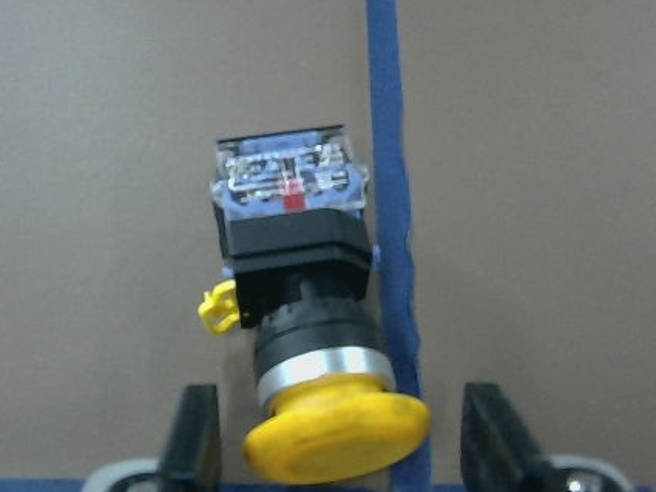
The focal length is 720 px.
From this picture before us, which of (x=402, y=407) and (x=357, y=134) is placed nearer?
(x=402, y=407)

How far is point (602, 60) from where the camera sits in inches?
9.26

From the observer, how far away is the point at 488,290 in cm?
19.1

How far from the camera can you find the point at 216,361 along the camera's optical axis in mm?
176

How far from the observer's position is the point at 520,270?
0.637ft

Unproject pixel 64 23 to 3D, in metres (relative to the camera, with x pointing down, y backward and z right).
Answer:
(-0.073, -0.232, -0.086)

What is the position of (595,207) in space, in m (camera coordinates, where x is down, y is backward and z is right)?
(-0.011, -0.206, 0.074)

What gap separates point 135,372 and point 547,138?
0.446ft

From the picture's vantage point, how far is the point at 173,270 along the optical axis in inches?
7.41

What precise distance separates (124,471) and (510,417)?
82 millimetres

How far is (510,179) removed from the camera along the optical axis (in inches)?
8.25

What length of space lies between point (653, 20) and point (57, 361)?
0.215 meters

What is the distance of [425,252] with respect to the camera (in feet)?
0.642

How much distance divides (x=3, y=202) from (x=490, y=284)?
134 millimetres

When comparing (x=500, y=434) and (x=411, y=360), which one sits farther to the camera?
(x=411, y=360)

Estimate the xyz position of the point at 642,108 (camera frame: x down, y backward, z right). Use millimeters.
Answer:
(-42, -226, 96)

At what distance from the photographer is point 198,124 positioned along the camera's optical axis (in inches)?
8.41

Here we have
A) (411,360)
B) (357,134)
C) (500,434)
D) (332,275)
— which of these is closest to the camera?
(500,434)

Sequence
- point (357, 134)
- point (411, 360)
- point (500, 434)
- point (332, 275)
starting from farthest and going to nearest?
1. point (357, 134)
2. point (411, 360)
3. point (332, 275)
4. point (500, 434)

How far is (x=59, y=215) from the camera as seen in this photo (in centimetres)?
19.5

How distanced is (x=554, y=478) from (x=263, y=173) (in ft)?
0.299

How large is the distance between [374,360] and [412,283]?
4.7 cm

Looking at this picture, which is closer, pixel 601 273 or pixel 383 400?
pixel 383 400
